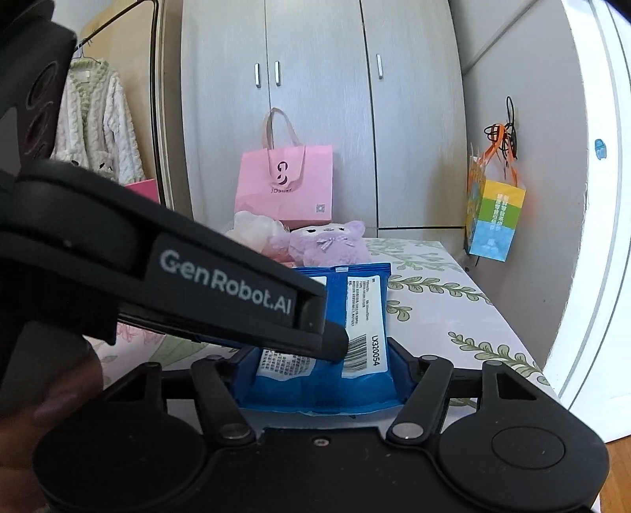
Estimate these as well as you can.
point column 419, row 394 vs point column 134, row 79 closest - Point column 419, row 394.
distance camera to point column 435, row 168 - 93.3 cm.
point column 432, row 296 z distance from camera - 22.7 cm.
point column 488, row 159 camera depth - 62.8 cm.
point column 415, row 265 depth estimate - 29.3 cm.
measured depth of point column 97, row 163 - 82.8 cm.
